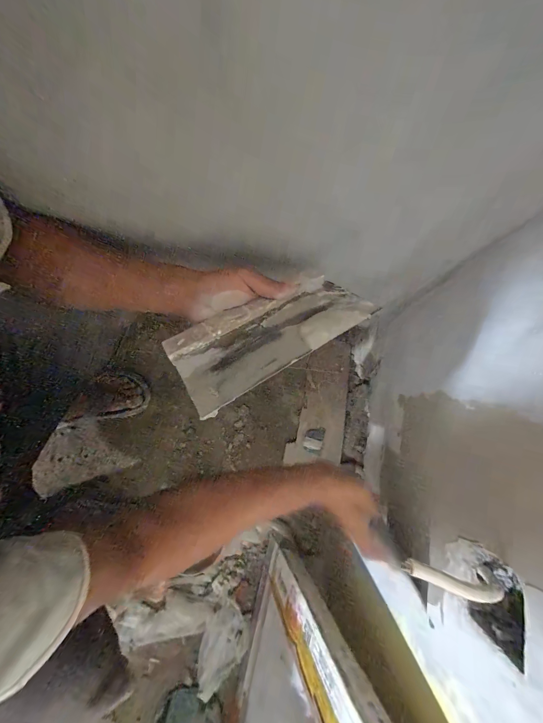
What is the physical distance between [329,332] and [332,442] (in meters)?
0.489

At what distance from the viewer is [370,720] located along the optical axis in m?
0.285

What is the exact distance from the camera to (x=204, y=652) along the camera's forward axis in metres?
0.594

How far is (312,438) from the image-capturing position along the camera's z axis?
2.212ft

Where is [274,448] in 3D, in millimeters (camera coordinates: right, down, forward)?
(7, 221, 678)

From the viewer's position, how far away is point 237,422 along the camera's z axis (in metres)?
0.694

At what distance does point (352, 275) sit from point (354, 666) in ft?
1.670

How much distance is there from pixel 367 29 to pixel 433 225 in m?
0.204

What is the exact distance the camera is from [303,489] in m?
0.663

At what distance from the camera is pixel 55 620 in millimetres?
199

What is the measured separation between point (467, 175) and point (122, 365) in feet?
2.307

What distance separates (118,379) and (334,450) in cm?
55.8

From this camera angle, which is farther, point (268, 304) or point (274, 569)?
point (274, 569)

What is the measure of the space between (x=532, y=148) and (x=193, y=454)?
0.734 meters

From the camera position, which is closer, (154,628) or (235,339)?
(235,339)

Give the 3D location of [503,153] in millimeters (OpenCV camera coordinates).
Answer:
(147, -132, 169)

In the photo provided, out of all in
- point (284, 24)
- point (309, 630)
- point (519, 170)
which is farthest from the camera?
point (309, 630)

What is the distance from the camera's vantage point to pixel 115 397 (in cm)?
65.2

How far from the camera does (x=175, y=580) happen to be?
2.036ft

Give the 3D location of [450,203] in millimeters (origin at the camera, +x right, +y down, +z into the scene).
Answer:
(151, -133, 225)

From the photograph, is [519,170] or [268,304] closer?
[519,170]

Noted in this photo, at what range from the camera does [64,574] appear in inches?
7.98

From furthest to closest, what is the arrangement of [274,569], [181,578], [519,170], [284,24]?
[181,578], [274,569], [519,170], [284,24]
